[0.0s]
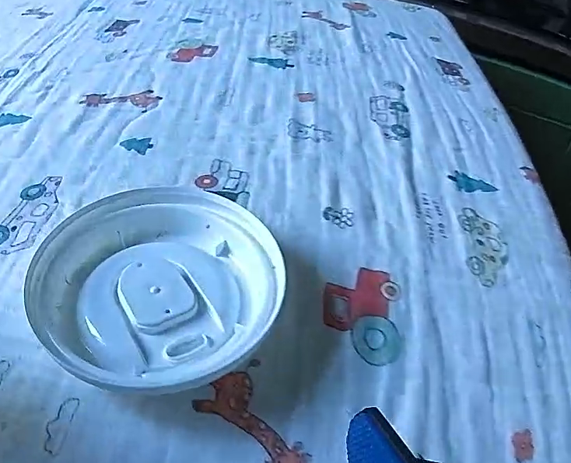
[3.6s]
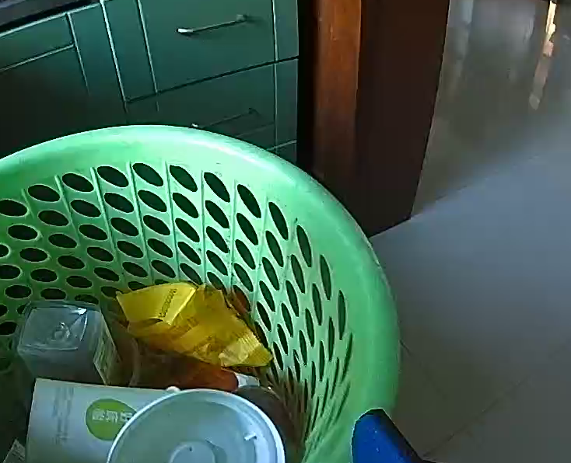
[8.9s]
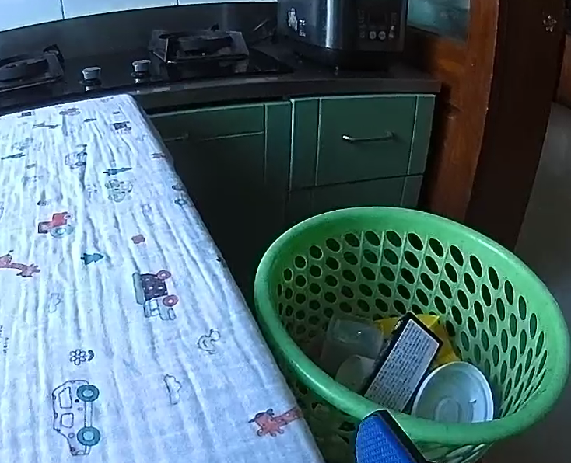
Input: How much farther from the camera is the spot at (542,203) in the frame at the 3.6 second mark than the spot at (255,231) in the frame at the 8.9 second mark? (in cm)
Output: 42.4
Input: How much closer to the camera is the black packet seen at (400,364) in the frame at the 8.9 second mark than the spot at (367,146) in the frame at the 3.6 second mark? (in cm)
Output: 71.0
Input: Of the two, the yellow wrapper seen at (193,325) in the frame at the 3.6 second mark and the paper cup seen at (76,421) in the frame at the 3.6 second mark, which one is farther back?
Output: yellow wrapper
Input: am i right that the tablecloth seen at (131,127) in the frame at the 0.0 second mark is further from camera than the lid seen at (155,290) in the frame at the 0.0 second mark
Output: Yes
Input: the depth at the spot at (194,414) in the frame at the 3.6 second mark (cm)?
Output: 22.0
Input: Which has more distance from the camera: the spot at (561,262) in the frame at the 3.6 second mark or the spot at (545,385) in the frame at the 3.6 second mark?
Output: spot at (561,262) in the frame at the 3.6 second mark
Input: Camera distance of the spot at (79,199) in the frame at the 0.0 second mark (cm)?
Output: 21.6
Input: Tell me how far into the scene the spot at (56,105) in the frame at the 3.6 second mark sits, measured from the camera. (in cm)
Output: 74.8
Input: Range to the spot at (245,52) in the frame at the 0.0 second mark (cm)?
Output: 34.6
